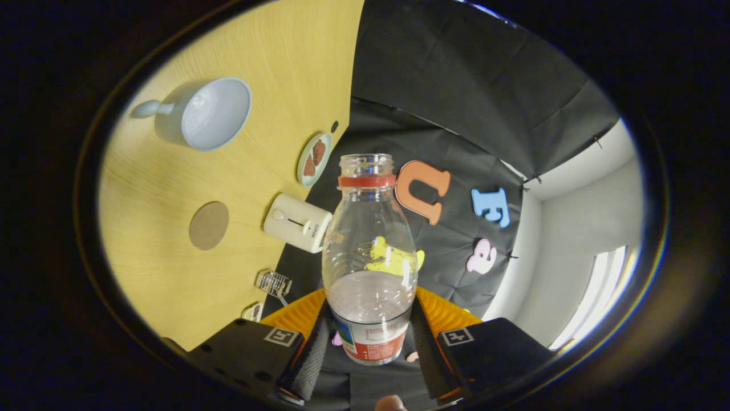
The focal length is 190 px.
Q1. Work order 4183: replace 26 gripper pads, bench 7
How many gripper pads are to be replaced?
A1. 26 gripper pads

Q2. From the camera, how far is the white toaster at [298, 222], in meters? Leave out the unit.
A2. 0.423

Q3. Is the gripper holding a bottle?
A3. Yes, a clear bottle is held between the gripper's jaws.

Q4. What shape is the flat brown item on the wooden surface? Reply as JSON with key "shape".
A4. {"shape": "round"}

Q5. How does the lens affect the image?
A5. Fisheye distortion with dark edges

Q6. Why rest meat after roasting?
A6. Resting lets the juices settle back into the meat, so less runs out when it is cut.

